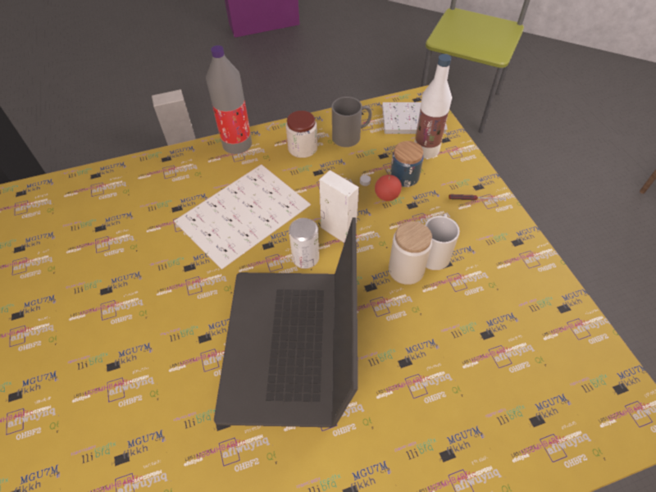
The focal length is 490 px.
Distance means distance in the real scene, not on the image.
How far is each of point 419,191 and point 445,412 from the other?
60.1 cm

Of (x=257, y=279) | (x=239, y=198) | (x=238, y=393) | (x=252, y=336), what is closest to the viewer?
(x=238, y=393)

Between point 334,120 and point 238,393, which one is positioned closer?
point 238,393

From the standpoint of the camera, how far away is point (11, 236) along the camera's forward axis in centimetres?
127.6

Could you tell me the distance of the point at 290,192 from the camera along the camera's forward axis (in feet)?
4.446

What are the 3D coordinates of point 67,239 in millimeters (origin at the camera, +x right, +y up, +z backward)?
(-670, 18, -1270)

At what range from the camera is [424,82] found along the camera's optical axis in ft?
9.100

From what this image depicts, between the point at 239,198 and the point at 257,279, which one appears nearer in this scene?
the point at 257,279

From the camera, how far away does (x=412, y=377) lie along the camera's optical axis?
1.046 m

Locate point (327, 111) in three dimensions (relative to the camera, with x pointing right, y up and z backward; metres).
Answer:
(-0.001, 0.424, -1.553)

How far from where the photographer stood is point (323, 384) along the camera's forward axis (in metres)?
1.027

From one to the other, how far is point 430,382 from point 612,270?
5.558 feet

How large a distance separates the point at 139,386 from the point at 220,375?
0.168 metres

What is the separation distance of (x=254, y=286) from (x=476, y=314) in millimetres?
518

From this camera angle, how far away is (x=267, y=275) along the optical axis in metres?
1.185

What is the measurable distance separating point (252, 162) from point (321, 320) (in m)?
0.551

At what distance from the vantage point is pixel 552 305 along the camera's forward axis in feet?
3.749

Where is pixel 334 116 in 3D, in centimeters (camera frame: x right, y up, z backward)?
(1.7, 36.6, -138.8)

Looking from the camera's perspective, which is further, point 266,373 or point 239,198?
point 239,198

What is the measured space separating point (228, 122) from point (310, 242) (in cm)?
46.2

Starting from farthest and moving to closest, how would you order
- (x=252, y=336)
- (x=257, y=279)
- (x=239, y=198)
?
(x=239, y=198), (x=257, y=279), (x=252, y=336)

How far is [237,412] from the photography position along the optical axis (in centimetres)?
99.6

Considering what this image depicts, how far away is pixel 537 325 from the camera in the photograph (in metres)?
1.114
